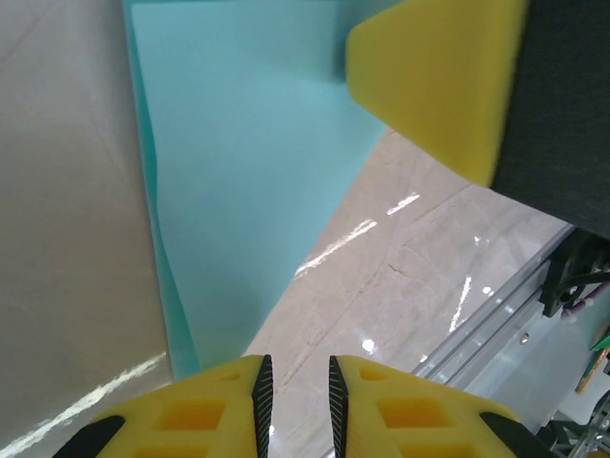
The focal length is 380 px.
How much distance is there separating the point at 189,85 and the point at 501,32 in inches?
2.01

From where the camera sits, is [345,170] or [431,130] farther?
[345,170]

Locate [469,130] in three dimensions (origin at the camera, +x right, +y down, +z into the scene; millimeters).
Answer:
(27, -16, 62)

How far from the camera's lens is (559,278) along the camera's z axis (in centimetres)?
28.0

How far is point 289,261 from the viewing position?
0.344 ft

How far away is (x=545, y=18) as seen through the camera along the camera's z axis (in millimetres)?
51

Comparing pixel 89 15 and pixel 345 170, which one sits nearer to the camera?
pixel 89 15

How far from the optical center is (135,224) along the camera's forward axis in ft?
0.240

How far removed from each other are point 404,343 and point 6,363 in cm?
14.8

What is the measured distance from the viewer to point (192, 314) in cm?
9.1

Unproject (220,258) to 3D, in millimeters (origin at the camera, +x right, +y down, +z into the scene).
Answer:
(-20, 7, 89)

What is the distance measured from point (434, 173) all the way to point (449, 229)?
0.034 m

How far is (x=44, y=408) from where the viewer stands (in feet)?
0.250

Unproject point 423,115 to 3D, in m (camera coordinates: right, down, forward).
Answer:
(0.021, -0.020, 0.069)

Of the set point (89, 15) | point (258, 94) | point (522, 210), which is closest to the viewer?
point (89, 15)

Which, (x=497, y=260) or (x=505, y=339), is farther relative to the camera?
(x=505, y=339)

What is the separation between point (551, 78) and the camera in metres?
0.054

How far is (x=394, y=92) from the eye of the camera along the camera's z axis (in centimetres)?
7.4

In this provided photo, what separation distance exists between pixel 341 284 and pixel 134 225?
71 mm

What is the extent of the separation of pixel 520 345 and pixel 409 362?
7.14 inches

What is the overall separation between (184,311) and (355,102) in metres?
0.062

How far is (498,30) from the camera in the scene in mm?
54

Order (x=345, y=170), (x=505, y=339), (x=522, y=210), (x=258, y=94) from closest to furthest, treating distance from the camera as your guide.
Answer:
(x=258, y=94)
(x=345, y=170)
(x=522, y=210)
(x=505, y=339)
